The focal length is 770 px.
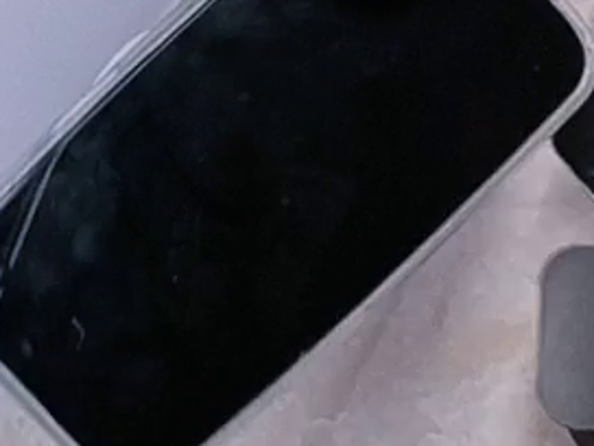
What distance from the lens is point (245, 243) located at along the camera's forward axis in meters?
0.155

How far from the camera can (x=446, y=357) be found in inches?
14.30

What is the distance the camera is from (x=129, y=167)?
6.01 inches

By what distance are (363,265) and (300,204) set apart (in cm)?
1.8

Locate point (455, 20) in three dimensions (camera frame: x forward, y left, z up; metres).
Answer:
(0.158, -0.034, 0.042)

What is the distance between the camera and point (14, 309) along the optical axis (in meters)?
0.151

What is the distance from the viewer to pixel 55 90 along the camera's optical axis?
0.730m

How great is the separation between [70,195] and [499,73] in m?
0.093

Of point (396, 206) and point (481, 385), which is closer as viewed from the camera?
point (396, 206)

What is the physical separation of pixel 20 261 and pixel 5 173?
0.605 metres

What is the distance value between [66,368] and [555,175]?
281mm

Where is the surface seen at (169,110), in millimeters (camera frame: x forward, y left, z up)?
(153, 26, 23)

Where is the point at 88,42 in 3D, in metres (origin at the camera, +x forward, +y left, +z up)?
(0.744, 0.208, 0.183)

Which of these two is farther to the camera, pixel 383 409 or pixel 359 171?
pixel 383 409

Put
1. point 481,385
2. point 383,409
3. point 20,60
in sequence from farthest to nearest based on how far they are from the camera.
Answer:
point 20,60
point 383,409
point 481,385

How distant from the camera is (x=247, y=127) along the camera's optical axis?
0.508 ft

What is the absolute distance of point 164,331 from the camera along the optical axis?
0.154m

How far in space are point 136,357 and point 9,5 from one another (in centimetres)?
63.0

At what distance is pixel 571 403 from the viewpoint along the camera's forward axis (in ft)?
0.804

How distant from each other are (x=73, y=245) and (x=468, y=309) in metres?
0.254

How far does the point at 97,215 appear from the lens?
0.152 m

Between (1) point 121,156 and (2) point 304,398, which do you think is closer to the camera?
(1) point 121,156

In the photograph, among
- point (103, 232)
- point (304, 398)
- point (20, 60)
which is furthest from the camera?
point (20, 60)
